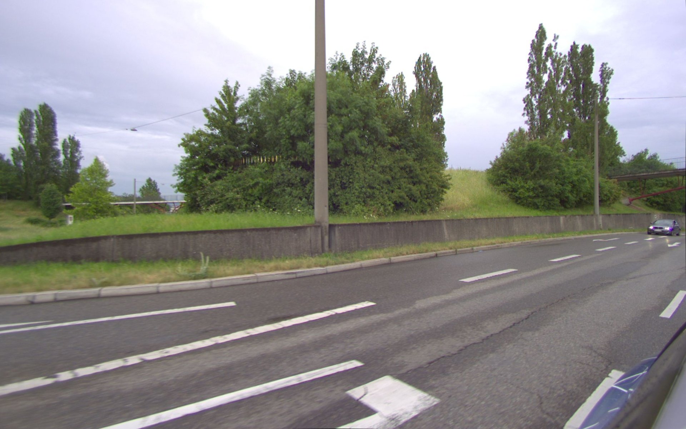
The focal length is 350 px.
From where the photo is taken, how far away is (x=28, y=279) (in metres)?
7.40

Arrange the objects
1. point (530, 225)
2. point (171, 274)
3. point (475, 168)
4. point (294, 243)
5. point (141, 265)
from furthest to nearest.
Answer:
point (475, 168), point (530, 225), point (294, 243), point (141, 265), point (171, 274)

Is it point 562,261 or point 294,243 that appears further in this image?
point 562,261

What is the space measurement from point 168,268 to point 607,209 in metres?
40.1

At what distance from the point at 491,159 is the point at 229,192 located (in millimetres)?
22066

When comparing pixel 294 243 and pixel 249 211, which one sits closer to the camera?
pixel 294 243

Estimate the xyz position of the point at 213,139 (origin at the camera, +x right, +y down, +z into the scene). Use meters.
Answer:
(-6.21, -3.36, 17.58)

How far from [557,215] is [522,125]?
34.1ft

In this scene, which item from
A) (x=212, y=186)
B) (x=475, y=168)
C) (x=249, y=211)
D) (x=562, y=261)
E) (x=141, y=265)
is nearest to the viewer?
(x=141, y=265)

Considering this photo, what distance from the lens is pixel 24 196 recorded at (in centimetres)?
7926

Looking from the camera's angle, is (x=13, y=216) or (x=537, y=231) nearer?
(x=537, y=231)

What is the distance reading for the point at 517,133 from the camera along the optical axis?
3207 centimetres

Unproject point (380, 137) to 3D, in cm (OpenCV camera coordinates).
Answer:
(206, -342, 1723)

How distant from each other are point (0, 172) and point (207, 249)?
94.6m

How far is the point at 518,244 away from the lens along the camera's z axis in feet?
57.6

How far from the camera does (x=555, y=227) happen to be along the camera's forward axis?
24.6 metres

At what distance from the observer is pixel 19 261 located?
8.94m

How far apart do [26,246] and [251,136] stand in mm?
10115

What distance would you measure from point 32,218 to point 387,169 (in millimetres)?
83205

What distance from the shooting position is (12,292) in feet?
22.5

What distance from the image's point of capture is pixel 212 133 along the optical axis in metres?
18.5

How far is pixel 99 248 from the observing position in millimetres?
8959

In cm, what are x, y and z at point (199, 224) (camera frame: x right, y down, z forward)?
(-413, 41, 1058)
